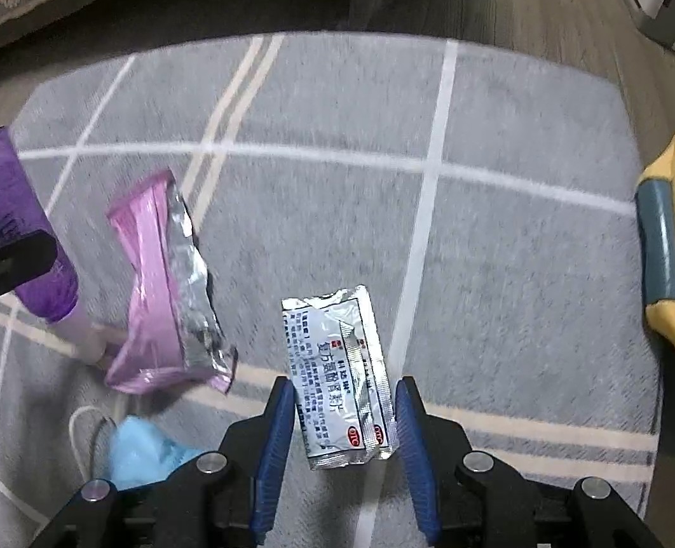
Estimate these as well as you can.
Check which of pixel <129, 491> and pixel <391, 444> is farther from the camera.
pixel <391, 444>
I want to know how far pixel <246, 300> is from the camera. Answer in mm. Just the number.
181
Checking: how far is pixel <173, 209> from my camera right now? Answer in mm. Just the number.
196
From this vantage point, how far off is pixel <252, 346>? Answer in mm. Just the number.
173
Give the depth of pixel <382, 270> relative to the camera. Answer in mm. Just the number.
177
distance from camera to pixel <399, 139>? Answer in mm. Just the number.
198
